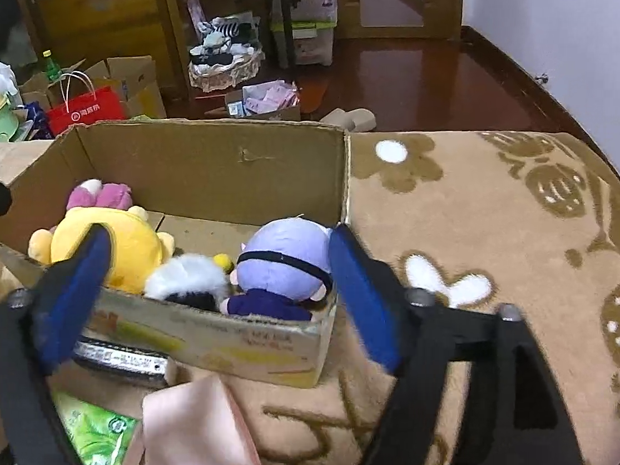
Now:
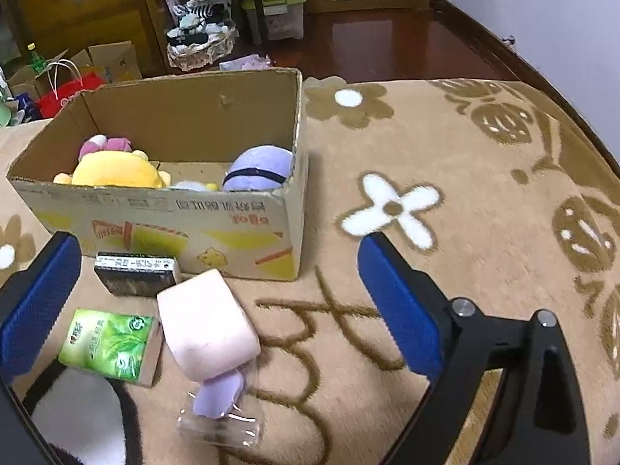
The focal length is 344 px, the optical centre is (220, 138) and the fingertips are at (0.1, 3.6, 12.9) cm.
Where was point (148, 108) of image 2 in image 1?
[153, 154]
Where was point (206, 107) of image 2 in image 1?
[223, 161]
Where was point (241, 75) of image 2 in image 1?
[270, 128]
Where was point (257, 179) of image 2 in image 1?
[281, 267]
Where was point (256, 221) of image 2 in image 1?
[276, 347]
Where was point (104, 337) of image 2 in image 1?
[78, 433]
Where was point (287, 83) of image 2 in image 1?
[329, 144]
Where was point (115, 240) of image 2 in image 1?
[97, 323]
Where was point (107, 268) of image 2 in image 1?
[85, 359]
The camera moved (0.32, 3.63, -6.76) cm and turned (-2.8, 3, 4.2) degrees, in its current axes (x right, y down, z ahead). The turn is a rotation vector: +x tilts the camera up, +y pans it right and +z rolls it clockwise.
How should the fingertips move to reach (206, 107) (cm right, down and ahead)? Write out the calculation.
In image 1: (223, 161)
Lens distortion: small
Corrected for the turn = (223, 161) rotated by (2.8, -3, -4.2) degrees = (206, 145)
Shift in y = 145 - 107 = 38 px
Pixels from centre = 145 - 138 = 7 px
Depth = (focal length * move down - pixels from centre * move ahead) / shift = (344 * 3.63 - 7 * (-6.76)) / 38 = (1248.72 - (-47.32)) / 38 = 1296.04 / 38 = 34.1 cm
Right of the camera = (x - centre x) * depth / focal length = (206 - 220) * 34.1 / 344 = -1.4 cm
Down from the camera = (y - centre y) * depth / focal length = (107 - 138) * 34.1 / 344 = -3.1 cm
Offset = (right, down, depth) - fingertips = (-1.4, -3.1, 34.1) - (0.1, 3.6, 12.9) = (-1.5, -6.7, 21.2) cm
Would the fingertips close on that exact spot? no
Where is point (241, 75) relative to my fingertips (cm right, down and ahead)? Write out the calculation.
In image 1: (270, 128)
Lens distortion: small
Corrected for the turn = (270, 128) rotated by (2.8, -3, -4.2) degrees = (250, 108)
Shift in y = 108 - 75 = 33 px
Pixels from centre = 108 - 138 = -30 px
Depth = (focal length * move down - pixels from centre * move ahead) / shift = (344 * 3.63 - (-30) * (-6.76)) / 33 = (1248.72 - 202.8) / 33 = 1045.92 / 33 = 31.7 cm
Right of the camera = (x - centre x) * depth / focal length = (241 - 220) * 31.7 / 344 = 1.9 cm
Down from the camera = (y - centre y) * depth / focal length = (75 - 138) * 31.7 / 344 = -5.8 cm
Offset = (right, down, depth) - fingertips = (1.9, -5.8, 31.7) - (0.1, 3.6, 12.9) = (1.8, -9.4, 18.8) cm
Would the fingertips close on that exact spot? no
